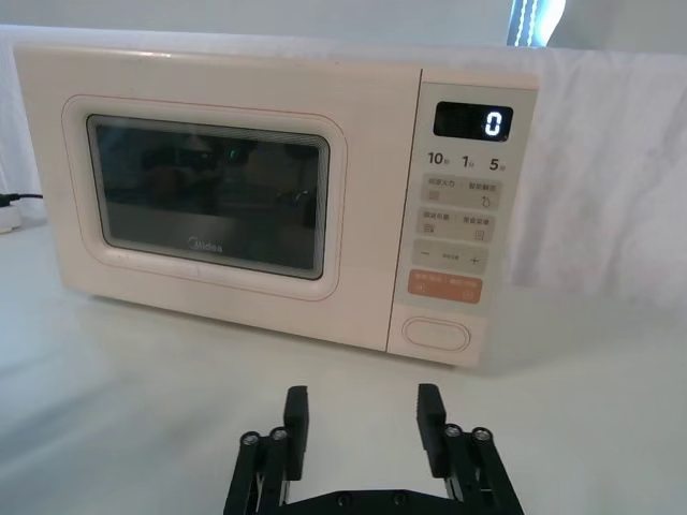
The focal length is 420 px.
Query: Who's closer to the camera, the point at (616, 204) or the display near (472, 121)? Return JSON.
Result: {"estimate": "display near (472, 121)"}
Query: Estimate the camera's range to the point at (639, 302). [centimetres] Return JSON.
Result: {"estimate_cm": 62.6}
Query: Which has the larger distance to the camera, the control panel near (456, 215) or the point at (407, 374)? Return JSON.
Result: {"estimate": "point at (407, 374)"}
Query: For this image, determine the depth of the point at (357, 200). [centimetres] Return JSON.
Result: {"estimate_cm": 33.7}
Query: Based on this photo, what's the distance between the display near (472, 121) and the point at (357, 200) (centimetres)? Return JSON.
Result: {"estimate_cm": 10.2}
